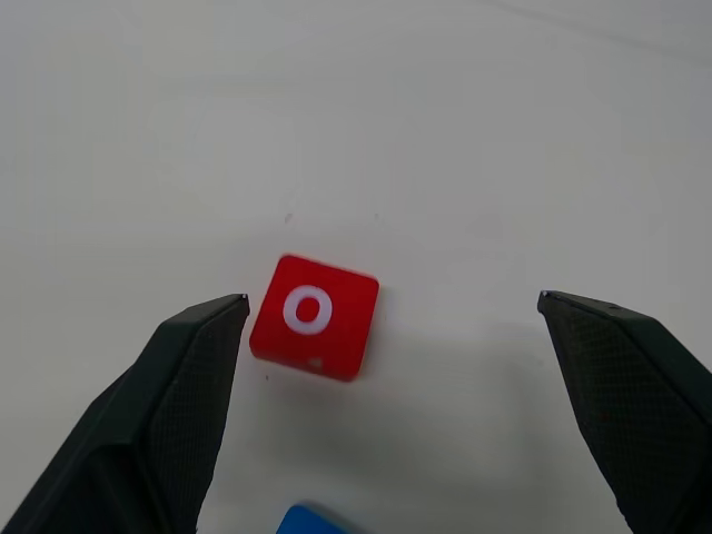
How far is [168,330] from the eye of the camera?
7.4 centimetres

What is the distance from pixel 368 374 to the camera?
0.131m

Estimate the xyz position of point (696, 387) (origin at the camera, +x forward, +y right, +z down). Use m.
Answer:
(0.062, 0.050, 0.017)

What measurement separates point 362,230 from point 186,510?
0.342 feet

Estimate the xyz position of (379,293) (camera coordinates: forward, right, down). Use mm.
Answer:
(143, 10, 8)

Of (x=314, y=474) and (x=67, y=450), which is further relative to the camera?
(x=314, y=474)

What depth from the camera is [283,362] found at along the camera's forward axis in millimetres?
121

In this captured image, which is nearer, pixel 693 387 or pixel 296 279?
pixel 693 387

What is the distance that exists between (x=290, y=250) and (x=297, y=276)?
2.0 cm

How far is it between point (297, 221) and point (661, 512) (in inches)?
4.77

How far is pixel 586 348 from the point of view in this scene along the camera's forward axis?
0.277ft

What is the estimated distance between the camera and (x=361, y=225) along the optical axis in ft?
0.510

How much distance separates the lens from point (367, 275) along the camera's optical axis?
0.132 m

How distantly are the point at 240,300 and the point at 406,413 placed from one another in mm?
61

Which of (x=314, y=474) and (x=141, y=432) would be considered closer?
(x=141, y=432)

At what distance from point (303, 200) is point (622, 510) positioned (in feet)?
0.406

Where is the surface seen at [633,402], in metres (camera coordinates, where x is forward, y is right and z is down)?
(0.070, 0.046, 0.022)

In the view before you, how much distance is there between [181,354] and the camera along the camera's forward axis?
0.226 ft

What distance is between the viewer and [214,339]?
81 millimetres

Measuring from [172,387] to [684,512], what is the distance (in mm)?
75

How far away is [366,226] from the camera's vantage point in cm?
15.5
